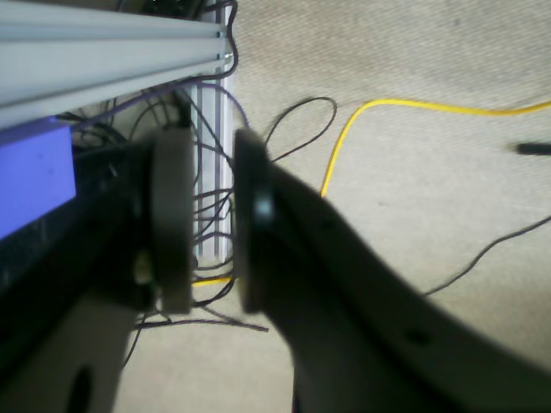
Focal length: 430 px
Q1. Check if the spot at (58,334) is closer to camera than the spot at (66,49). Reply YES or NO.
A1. YES.

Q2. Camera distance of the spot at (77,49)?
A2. Roughly 0.236 m.

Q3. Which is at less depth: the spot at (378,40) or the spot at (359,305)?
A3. The spot at (359,305).

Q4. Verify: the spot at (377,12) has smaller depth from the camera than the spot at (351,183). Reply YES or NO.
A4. YES.

